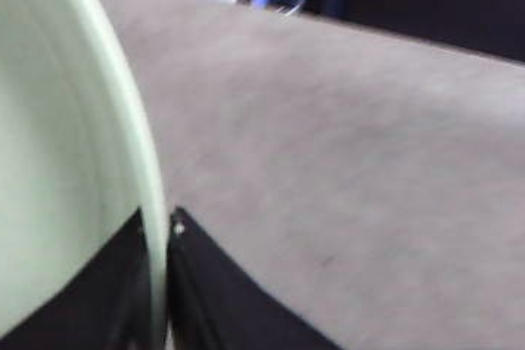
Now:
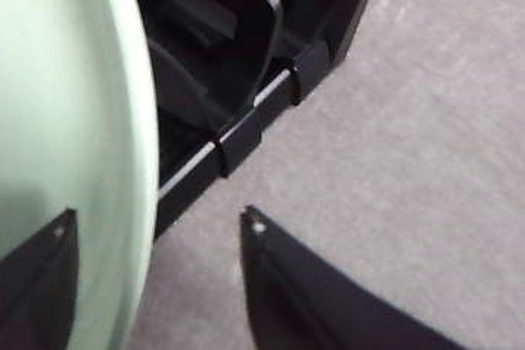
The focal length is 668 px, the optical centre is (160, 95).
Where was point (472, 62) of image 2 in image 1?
hidden
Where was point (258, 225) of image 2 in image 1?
on the gripper
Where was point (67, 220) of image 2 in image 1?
on the gripper
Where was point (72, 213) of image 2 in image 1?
on the gripper
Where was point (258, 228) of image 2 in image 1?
on the gripper
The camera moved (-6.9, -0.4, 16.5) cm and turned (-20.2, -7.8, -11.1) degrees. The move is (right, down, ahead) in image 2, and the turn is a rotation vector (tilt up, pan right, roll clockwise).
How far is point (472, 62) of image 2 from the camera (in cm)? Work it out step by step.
In image 1: hidden, so can't triangulate
Depth: about 32.1 cm
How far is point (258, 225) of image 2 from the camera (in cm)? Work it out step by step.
In image 1: it moves with the camera, so can't triangulate
Depth: about 12.1 cm
